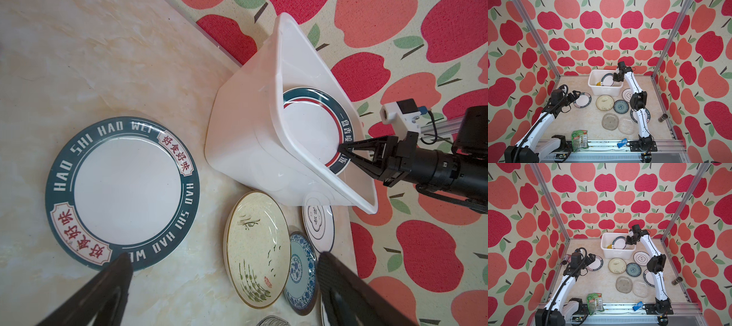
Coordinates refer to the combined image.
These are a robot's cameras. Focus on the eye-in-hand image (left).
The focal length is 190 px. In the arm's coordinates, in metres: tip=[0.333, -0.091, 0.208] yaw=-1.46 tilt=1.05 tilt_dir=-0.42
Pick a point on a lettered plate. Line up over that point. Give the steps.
Lettered plate: at (125, 188)
Going straight down, the gripper lands at: (122, 244)
Error right in the image ≈ -0.006 m
Error up in the image ≈ 0.063 m
Image right, in the arm's axes = (cos(yaw), sin(yaw)) = (cos(-1.46), sin(-1.46)) = (0.111, -0.994)
Image up, in the arm's axes = (-sin(yaw), cos(yaw)) = (0.994, 0.111)
Move = error right · image right + error up · image up = -0.006 · (0.111, -0.994) + 0.063 · (0.994, 0.111) = (0.062, 0.013) m
Target = tip + move = (0.333, -0.091) + (0.062, 0.013) = (0.395, -0.078) m
Distance to move = √(0.062² + 0.013²) = 0.063 m
Lined up before moving (within 0.02 m)? 0.063 ≥ 0.02, so no
